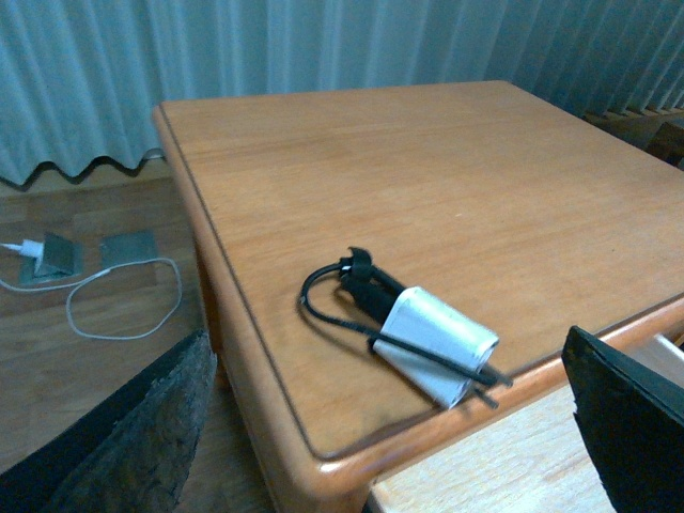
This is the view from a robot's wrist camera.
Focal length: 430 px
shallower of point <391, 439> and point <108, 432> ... Point <108, 432>.
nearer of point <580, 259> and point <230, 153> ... Point <580, 259>.
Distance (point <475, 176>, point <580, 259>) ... 5.3 inches.
